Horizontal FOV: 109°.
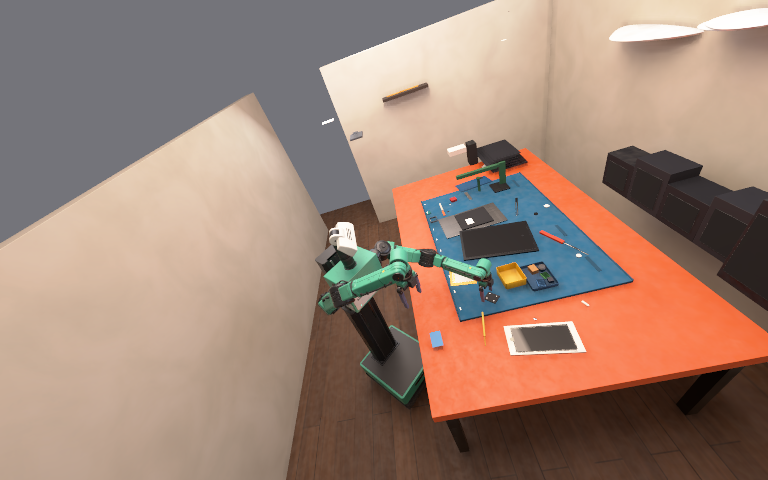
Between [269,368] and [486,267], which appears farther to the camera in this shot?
[269,368]

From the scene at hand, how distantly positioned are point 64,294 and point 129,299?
22.6 centimetres

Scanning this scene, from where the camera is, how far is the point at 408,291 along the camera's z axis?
9.227ft

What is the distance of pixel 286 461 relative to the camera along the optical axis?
6.366 ft

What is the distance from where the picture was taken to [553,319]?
141.7 cm

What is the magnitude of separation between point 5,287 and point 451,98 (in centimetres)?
330.0

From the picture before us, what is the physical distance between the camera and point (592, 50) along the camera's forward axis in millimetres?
2235

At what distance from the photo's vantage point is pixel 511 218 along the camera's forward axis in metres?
2.049

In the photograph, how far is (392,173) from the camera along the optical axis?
346.4 centimetres

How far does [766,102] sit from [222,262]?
303.4 centimetres

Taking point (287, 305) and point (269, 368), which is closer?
point (269, 368)

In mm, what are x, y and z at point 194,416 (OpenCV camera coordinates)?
(-947, 882, 1389)

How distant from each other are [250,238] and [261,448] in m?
1.446

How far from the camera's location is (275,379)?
206.5 centimetres

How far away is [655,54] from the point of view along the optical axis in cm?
174.7

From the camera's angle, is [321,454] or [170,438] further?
[321,454]

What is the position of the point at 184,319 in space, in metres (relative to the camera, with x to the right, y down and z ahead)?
(-1.063, 0.424, 1.481)

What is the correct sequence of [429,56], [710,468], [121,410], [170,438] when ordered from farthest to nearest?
[429,56] > [710,468] > [170,438] > [121,410]

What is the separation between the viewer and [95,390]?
1046 mm

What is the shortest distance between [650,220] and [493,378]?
1.926 m

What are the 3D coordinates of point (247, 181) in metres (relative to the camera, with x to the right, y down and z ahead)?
(-1.190, -0.510, 2.424)

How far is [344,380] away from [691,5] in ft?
10.570

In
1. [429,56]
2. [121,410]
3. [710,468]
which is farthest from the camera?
[429,56]
